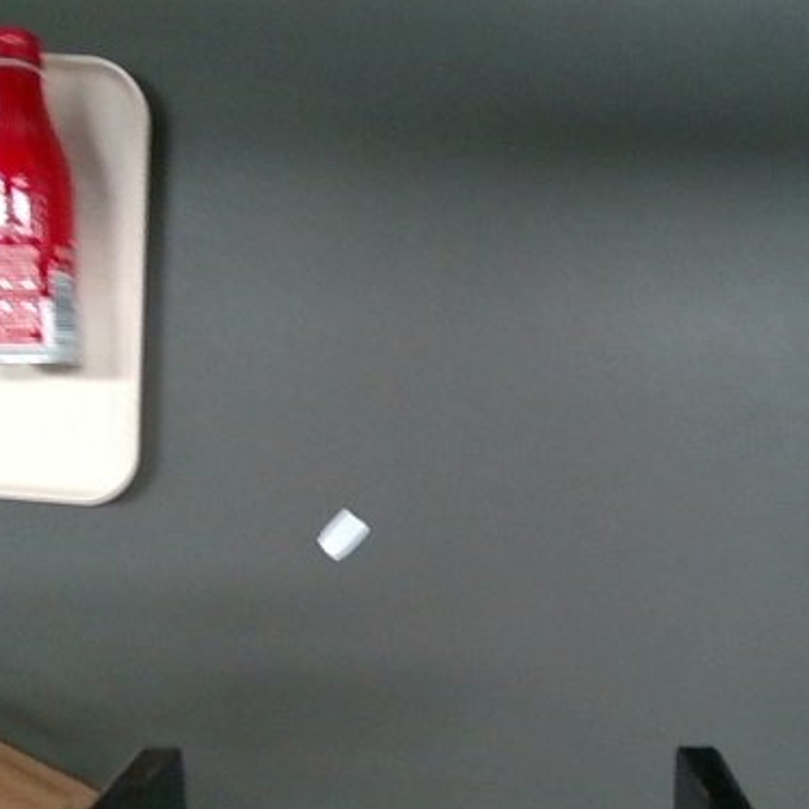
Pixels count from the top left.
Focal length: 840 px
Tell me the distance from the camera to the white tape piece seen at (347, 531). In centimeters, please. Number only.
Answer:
52.3
